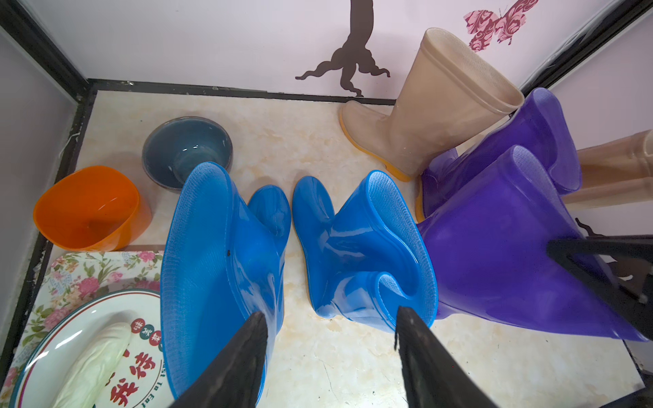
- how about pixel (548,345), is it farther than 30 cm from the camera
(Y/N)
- Y
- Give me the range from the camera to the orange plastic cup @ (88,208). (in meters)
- 0.371 m
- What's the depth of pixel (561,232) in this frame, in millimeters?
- 208 mm
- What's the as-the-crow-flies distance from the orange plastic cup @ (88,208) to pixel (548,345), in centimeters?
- 90.3 cm
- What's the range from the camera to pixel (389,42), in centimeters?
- 54.3 cm
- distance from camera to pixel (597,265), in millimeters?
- 189 mm
